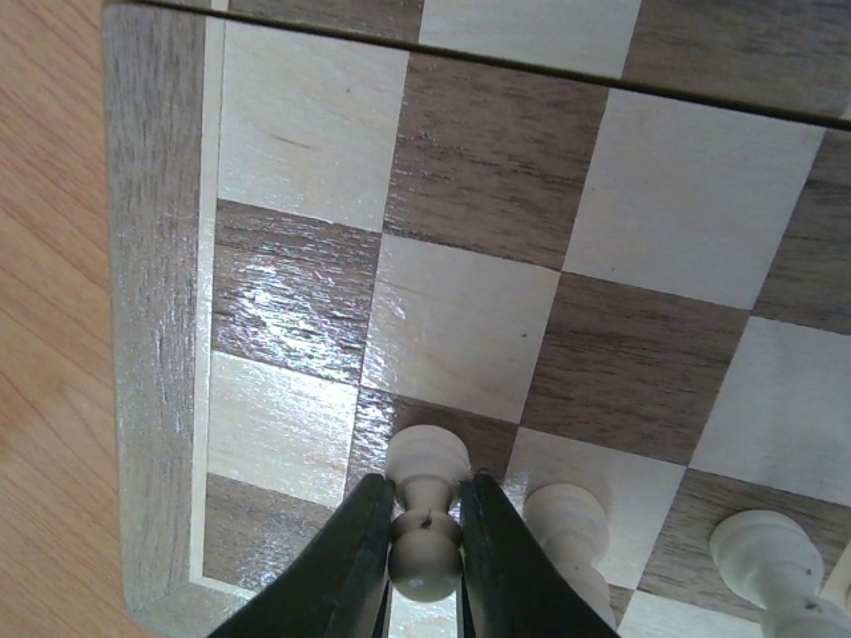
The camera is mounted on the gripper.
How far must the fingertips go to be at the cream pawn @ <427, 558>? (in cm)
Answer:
2.0 cm
